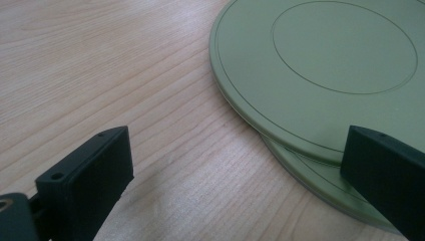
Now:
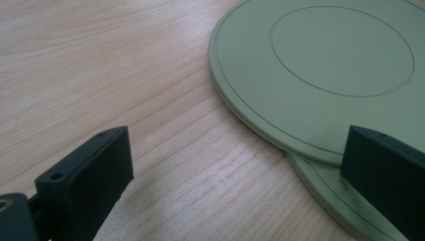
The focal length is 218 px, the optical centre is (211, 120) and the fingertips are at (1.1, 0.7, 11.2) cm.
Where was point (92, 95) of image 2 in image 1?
[75, 79]
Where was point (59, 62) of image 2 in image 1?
[43, 50]
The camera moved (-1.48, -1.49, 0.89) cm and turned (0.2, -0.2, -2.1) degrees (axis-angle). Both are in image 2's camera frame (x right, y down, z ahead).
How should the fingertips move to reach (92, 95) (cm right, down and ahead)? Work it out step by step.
Match in image 1: (75, 79)
Lens distortion: small
With the camera's turn undone = (75, 79) rotated by (-0.2, 0.2, 2.1) degrees = (78, 75)
Parallax in y = 75 − 95 = -20 px
Pixels from centre = 75 − 120 = -45 px
Depth = (focal length × move down − pixels from centre × move ahead) ÷ parallax = (218 × (-1.49) − (-45) × 0.89) ÷ (-20) = (-324.82 − (-40.05)) ÷ (-20) = -284.77 ÷ (-20) = 14.2 cm
Right of the camera = (x − centre x) × depth ÷ focal length = (92 − 211) × 14.2 ÷ 218 = -7.8 cm
Down from the camera = (y − centre y) × depth ÷ focal length = (95 − 120) × 14.2 ÷ 218 = -1.6 cm
Offset = (right, down, depth) − fingertips = (-7.8, -1.6, 14.2) − (1.1, 0.7, 11.2) = (-8.9, -2.3, 3.0) cm
Between the fingers? no
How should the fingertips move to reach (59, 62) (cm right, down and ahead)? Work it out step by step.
Match in image 1: (43, 50)
Lens distortion: small
With the camera's turn undone = (43, 50) rotated by (-0.2, 0.2, 2.1) degrees = (47, 45)
Parallax in y = 45 − 62 = -17 px
Pixels from centre = 45 − 120 = -75 px
Depth = (focal length × move down − pixels from centre × move ahead) ÷ parallax = (218 × (-1.49) − (-75) × 0.89) ÷ (-17) = (-324.82 − (-66.75)) ÷ (-17) = -258.07 ÷ (-17) = 15.2 cm
Right of the camera = (x − centre x) × depth ÷ focal length = (59 − 211) × 15.2 ÷ 218 = -10.6 cm
Down from the camera = (y − centre y) × depth ÷ focal length = (62 − 120) × 15.2 ÷ 218 = -4.0 cm
Offset = (right, down, depth) − fingertips = (-10.6, -4.0, 15.2) − (1.1, 0.7, 11.2) = (-11.7, -4.7, 4.0) cm
Between the fingers? no
